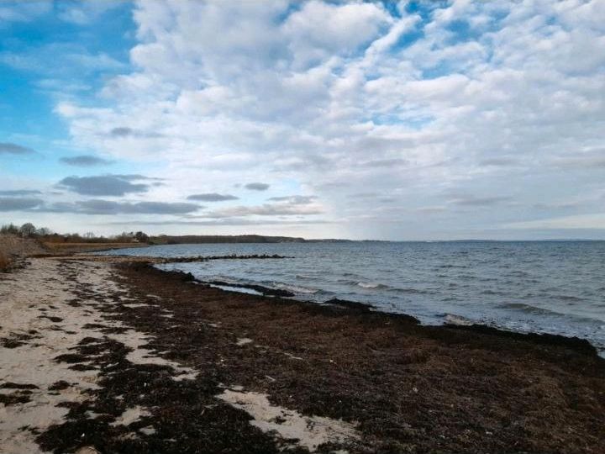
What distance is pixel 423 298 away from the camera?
23391mm

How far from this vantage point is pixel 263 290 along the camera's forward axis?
25.5 m

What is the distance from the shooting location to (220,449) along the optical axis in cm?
464

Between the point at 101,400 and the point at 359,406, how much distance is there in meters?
3.92

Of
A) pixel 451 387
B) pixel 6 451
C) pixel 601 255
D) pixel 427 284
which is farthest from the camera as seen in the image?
pixel 601 255

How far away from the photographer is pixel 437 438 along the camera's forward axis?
541 centimetres

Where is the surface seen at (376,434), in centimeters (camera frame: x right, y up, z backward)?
(102, -284, -538)

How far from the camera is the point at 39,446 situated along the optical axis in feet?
14.5

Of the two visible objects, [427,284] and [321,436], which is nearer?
[321,436]

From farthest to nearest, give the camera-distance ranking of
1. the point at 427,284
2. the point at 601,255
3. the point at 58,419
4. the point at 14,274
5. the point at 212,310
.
the point at 601,255 → the point at 427,284 → the point at 14,274 → the point at 212,310 → the point at 58,419

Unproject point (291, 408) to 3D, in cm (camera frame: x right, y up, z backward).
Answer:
(-18, -281, -609)

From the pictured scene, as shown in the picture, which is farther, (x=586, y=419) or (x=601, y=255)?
(x=601, y=255)

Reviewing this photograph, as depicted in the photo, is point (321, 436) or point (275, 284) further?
point (275, 284)

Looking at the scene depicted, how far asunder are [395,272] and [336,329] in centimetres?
2770

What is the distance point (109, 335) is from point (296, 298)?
13.6 metres

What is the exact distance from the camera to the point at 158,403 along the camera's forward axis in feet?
19.1

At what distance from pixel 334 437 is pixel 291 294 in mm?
18993

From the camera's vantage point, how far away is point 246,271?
46312 mm

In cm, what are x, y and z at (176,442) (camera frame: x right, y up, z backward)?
(-151, -258, -470)

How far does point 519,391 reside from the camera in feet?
25.6

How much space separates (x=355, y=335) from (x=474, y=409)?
19.3 feet

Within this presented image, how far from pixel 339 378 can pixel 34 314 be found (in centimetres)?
960

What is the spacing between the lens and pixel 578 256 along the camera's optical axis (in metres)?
66.1
